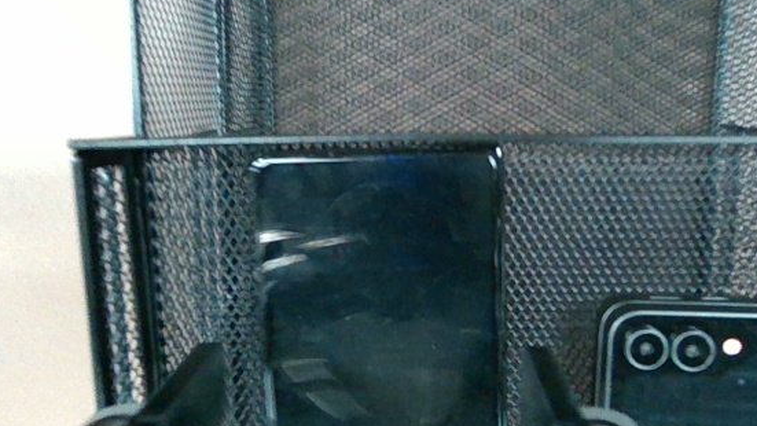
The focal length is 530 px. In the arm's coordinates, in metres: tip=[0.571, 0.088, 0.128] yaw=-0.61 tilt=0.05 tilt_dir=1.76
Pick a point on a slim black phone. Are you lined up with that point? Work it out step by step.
Slim black phone: pixel (381, 311)
Where the gripper would land: (377, 361)
Offset right in the image ≈ 0.001 m
Offset up in the image ≈ 0.018 m
Image right, in the arm's axes = (cos(yaw), sin(yaw)) = (cos(-0.61), sin(-0.61)) = (0.820, -0.573)
Image up, in the arm's axes = (-sin(yaw), cos(yaw)) = (0.573, 0.820)
Move = offset right × image right + offset up × image up = 0.001 × (0.820, -0.573) + 0.018 × (0.573, 0.820) = (0.011, 0.014) m
Target = tip + move = (0.571, 0.088) + (0.011, 0.014) = (0.582, 0.102) m
Distance to move = √(0.011² + 0.014²) = 0.018 m
Lined up (within 0.02 m)? 0.018 < 0.02, so yes
